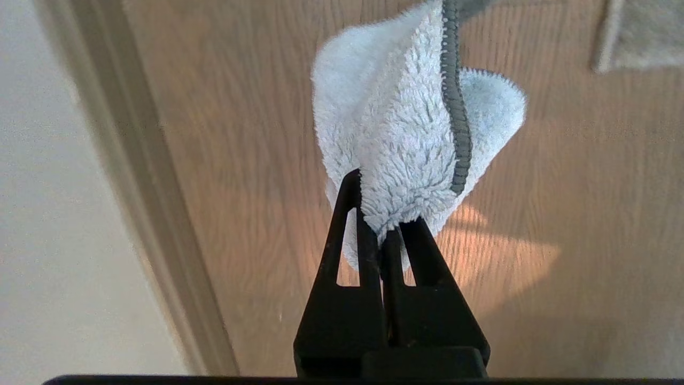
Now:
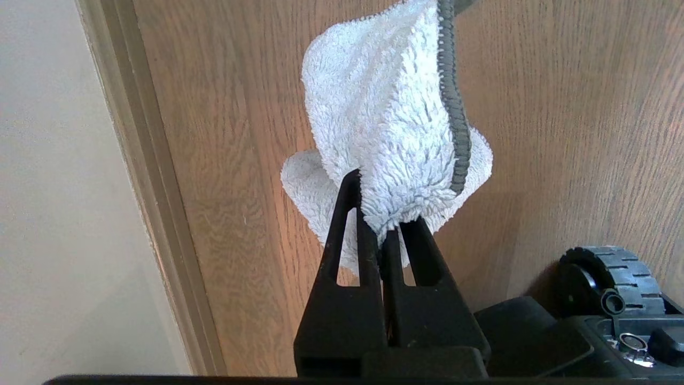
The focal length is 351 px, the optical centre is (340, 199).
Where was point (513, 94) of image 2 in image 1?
[629, 216]
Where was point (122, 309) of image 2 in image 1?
out of view
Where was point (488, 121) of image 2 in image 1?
[587, 243]
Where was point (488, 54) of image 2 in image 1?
[602, 168]
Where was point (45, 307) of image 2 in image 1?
out of view
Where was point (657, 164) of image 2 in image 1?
out of view
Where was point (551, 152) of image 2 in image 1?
[671, 283]
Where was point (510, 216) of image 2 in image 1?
[599, 343]
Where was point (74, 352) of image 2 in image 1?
out of view
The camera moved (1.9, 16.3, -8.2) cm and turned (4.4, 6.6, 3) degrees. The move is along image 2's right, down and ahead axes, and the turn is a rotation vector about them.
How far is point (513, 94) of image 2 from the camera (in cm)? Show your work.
In image 1: (629, 216)
Lens distortion: small
Without the rotation = (629, 216) rotated by (-4.4, -6.6, -3) degrees = (569, 228)
Parallax in y = 228 - 94 = 134 px
Pixels from centre = 228 - 199 = 29 px
Depth = (focal length * move down - pixels from centre * move ahead) / parallax = (351 * 16.3 - 29 * (-8.2)) / 134 = (5721.3 - (-237.8)) / 134 = 5959.1 / 134 = 44.5 cm
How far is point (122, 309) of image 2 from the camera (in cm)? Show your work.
In image 1: out of view, so can't triangulate
Estimated depth: about 40.5 cm
